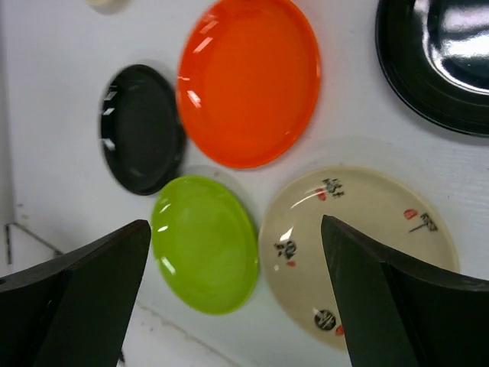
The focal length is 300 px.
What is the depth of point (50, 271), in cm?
8.4
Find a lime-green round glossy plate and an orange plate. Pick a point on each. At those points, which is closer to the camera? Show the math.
Lime-green round glossy plate: pixel (204, 233), depth ≈ 32.4 cm
Orange plate: pixel (250, 72), depth ≈ 27.1 cm
Compare the depths: 27.1 < 32.4
Closer to the camera: orange plate
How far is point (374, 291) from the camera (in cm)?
9.0
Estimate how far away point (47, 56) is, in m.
0.47
